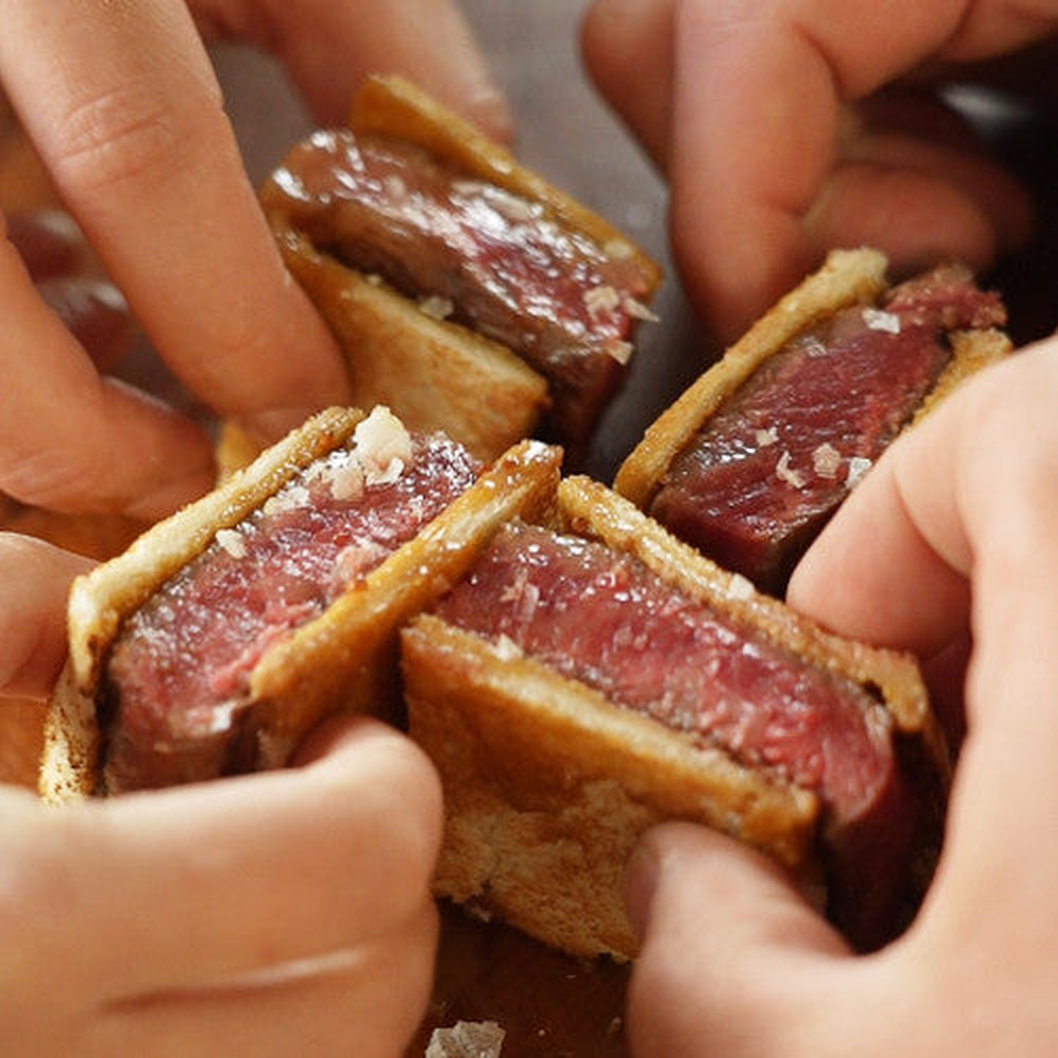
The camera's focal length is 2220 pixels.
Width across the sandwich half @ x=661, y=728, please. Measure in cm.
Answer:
5.0 cm
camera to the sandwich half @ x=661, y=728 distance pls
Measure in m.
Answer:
0.267 m
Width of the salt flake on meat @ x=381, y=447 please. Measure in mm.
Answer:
7 mm
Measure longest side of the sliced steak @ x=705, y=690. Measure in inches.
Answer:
2.5 in
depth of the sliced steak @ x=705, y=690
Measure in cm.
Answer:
27.1 cm
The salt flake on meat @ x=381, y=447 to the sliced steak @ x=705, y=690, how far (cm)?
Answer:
5.5 cm
